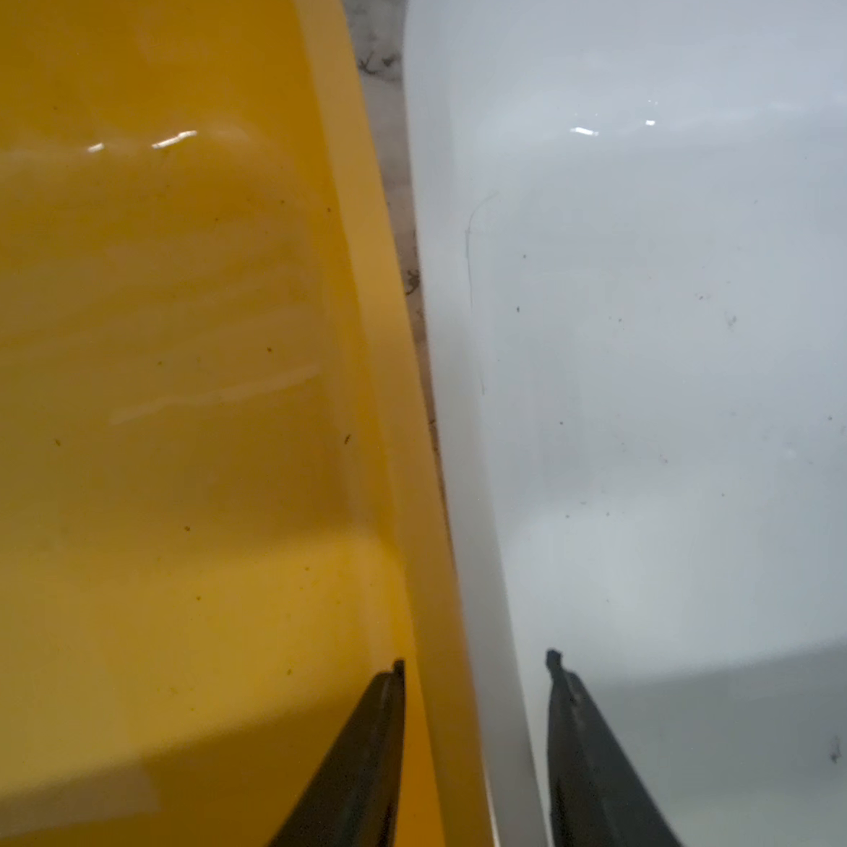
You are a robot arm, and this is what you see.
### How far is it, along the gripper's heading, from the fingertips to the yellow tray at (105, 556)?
40 mm

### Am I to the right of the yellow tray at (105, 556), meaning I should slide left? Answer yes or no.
yes

